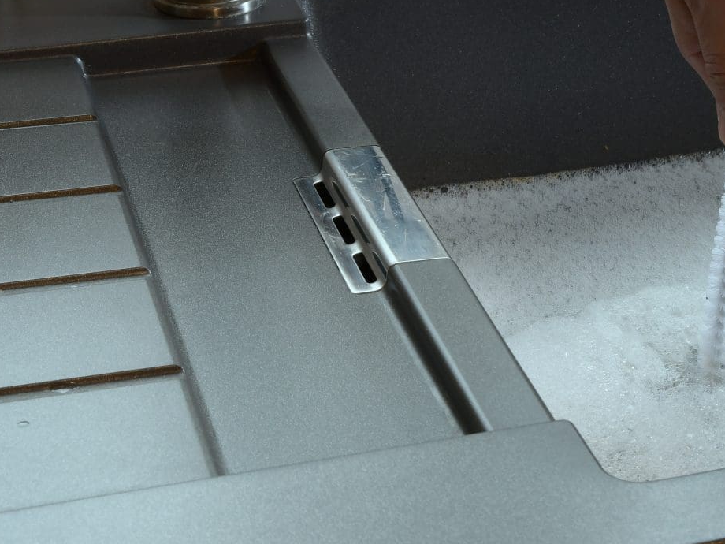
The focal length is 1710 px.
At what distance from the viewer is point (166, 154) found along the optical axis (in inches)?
34.0

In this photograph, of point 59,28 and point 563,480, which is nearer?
point 563,480

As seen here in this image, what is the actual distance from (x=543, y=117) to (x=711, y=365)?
234mm

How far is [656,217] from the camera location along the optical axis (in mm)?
1049

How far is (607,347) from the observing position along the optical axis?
922 millimetres

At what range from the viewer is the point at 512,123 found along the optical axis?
106cm

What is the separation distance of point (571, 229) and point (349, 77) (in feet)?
0.53

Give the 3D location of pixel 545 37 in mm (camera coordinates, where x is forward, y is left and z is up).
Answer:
(1056, -114, 146)

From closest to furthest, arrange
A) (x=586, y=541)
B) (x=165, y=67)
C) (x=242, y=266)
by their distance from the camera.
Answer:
1. (x=586, y=541)
2. (x=242, y=266)
3. (x=165, y=67)

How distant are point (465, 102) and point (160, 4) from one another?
20 cm

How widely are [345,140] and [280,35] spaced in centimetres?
14

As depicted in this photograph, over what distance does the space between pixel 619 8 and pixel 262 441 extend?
0.51 meters

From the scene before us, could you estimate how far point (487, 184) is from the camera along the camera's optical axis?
1071mm

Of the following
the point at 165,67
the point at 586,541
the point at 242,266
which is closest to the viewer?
the point at 586,541

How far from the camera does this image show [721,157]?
1.11m

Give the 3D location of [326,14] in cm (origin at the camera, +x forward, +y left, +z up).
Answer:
(102, 2, 15)

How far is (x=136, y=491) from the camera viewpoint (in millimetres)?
572

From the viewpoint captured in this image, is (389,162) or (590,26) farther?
(590,26)

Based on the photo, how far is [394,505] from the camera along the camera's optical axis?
56 cm

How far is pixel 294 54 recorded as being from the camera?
0.94 m

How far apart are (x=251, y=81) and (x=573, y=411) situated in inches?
10.0

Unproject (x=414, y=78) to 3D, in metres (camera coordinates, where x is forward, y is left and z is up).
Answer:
(1.04, -0.03, 0.12)

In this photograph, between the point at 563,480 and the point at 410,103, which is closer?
the point at 563,480
